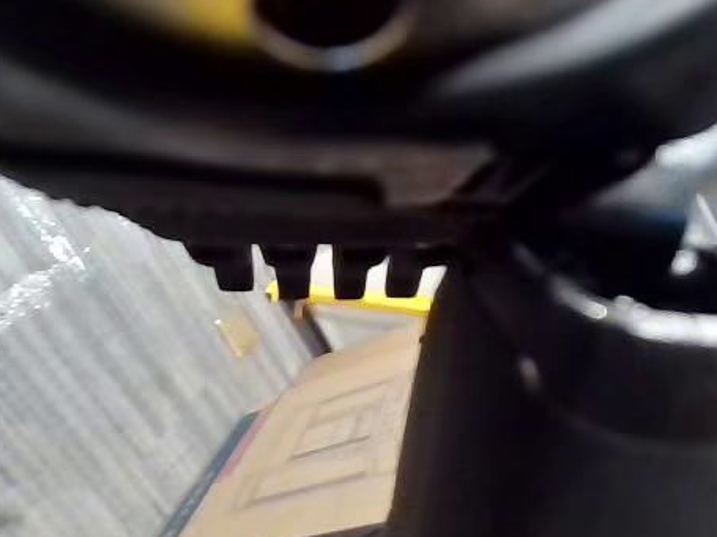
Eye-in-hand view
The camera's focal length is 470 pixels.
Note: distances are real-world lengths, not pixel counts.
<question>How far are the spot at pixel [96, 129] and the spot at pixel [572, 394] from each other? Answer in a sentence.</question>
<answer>The distance separating the spot at pixel [96, 129] and the spot at pixel [572, 394] is roughly 5.6 cm.</answer>
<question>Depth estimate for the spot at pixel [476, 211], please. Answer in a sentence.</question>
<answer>From the viewpoint of this photo, the spot at pixel [476, 211] is 5.9 cm away.</answer>
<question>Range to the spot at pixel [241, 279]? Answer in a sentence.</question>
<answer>The spot at pixel [241, 279] is at a depth of 10.8 cm.</answer>
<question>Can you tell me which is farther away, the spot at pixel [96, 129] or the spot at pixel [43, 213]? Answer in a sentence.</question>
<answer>Between the spot at pixel [96, 129] and the spot at pixel [43, 213], the one lying at greater depth is the spot at pixel [43, 213].</answer>
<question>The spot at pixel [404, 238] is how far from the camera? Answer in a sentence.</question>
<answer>The distance between the camera and the spot at pixel [404, 238] comes out to 6.5 cm.</answer>
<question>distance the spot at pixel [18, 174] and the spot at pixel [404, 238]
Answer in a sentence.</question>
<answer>distance from the spot at pixel [18, 174] to the spot at pixel [404, 238] is roughly 4.7 cm</answer>
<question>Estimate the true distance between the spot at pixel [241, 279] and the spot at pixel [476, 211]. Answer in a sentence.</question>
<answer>The distance separating the spot at pixel [241, 279] and the spot at pixel [476, 211] is roughly 6.5 cm.</answer>
